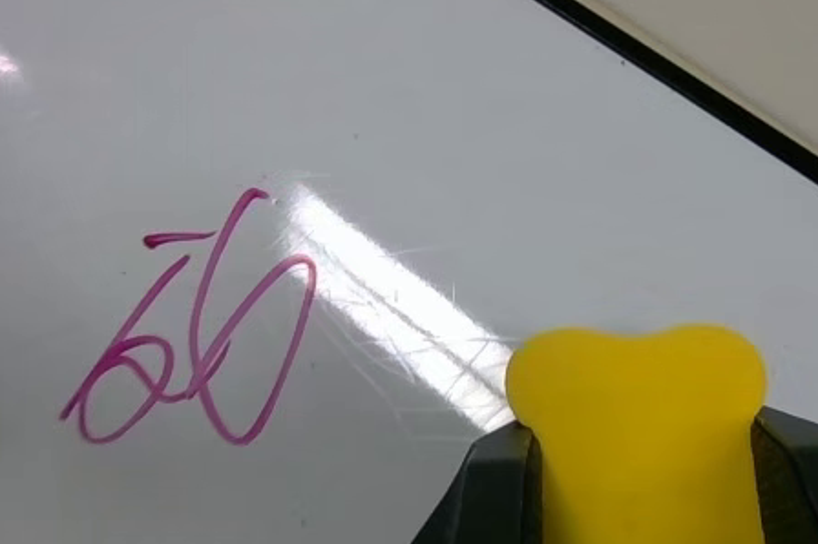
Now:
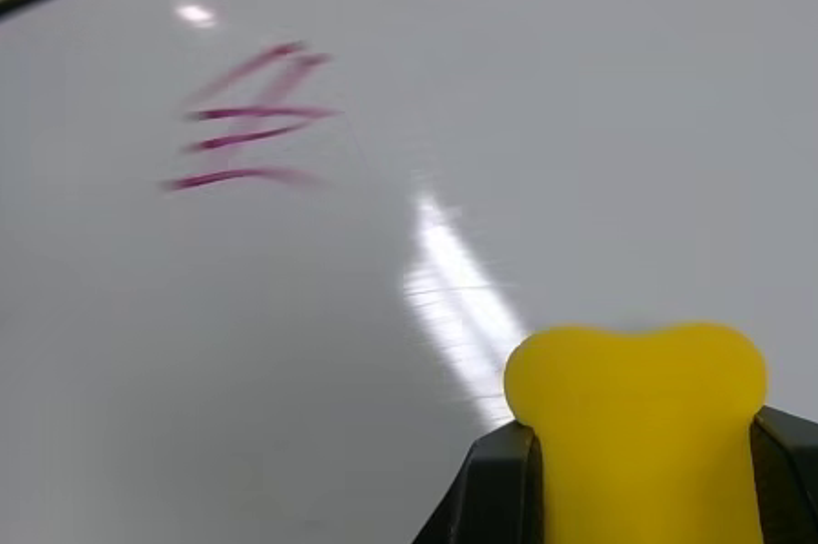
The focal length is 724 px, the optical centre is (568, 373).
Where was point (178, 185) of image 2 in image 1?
out of view
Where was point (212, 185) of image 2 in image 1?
out of view
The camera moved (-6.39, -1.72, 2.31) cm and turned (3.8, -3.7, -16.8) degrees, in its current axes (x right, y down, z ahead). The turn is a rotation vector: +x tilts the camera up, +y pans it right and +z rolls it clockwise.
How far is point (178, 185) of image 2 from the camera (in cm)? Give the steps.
Same point in image 1: out of view, so can't triangulate
Estimated depth ≈ 12.3 cm
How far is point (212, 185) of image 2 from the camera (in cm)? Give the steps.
Same point in image 1: out of view, so can't triangulate
Estimated depth ≈ 12.3 cm
